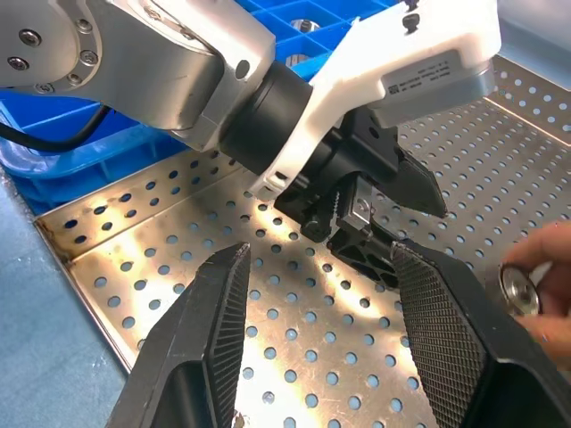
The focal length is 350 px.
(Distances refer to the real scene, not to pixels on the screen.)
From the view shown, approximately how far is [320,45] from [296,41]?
0.02 m

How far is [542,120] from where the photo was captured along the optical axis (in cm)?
35.8

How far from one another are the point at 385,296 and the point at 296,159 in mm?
115

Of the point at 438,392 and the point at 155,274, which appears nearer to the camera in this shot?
the point at 438,392

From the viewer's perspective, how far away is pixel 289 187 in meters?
0.17

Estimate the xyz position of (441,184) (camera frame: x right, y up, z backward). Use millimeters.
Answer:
(131, 26, -288)

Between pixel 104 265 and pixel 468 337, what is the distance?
7.79 inches

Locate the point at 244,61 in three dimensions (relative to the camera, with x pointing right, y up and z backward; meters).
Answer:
(-0.014, 0.059, -0.133)

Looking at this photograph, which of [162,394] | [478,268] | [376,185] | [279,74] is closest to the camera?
[162,394]

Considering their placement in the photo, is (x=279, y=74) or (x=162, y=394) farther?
(x=279, y=74)

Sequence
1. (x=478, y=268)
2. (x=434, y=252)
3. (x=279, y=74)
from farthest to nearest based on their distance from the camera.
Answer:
1. (x=478, y=268)
2. (x=279, y=74)
3. (x=434, y=252)

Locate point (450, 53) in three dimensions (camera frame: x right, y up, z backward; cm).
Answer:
(5.3, 5.1, -10.9)

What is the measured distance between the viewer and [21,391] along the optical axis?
0.548ft

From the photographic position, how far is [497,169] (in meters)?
0.31

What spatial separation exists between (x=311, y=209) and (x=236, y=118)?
0.06 metres

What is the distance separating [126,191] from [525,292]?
235 mm

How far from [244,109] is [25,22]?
7.7cm

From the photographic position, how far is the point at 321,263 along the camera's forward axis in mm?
224

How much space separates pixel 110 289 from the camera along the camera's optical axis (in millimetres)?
197

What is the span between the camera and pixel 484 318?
0.215 feet

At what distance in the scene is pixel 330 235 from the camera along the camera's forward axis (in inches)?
7.44

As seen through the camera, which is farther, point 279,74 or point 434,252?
point 279,74

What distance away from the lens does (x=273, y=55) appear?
5.71 inches
